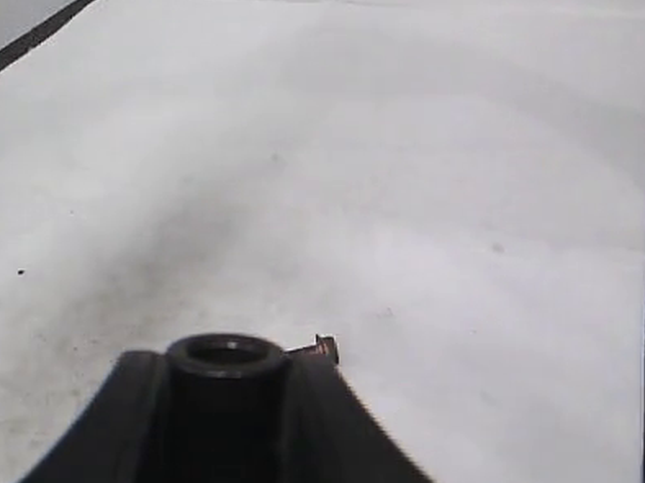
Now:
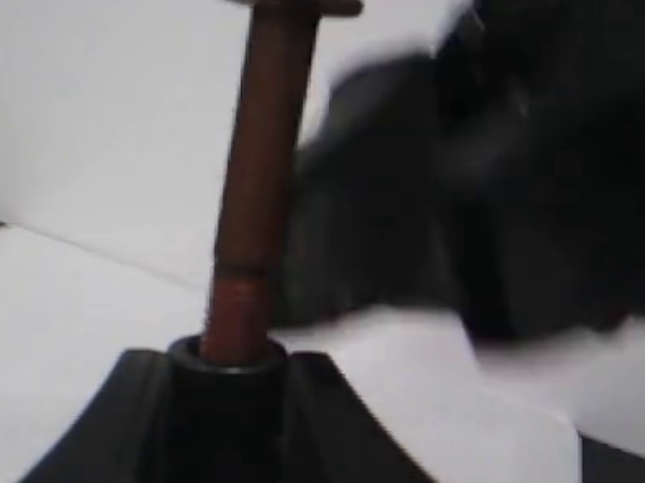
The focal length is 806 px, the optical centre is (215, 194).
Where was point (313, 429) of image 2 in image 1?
on the gripper
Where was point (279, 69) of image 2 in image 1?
moved
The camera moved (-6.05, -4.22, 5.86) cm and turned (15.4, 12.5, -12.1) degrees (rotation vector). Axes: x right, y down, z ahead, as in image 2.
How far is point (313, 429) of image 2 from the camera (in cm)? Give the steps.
Match in image 1: it moves with the camera, so can't triangulate
Estimated depth: about 9.3 cm
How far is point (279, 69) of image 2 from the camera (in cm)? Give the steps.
Match in image 1: it moved, so can't triangulate
Estimated depth: about 10.6 cm
